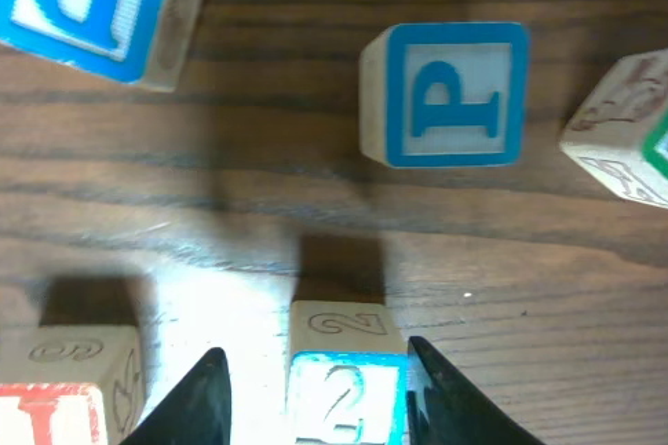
In which direction and by how much should the end effector translate sideways to align with the cube at [58, 400]?
Maybe 2.3 inches left.
In which direction and by how much should the end effector translate sideways to align with the block at [444, 70]?
Maybe 1.1 inches right.
Determine the axial distance between the fingertips and the cube at [58, 400].
The cube at [58, 400]: 0.2 inches.
How far forward along the approach axis does the block at [444, 70] sit relative to the gripper's fingertips?
About 1.0 inches.
Do the fingers need to come up or go down in the wrist cam's view to aim at the block at [444, 70]?
Up, as the camera sees it.
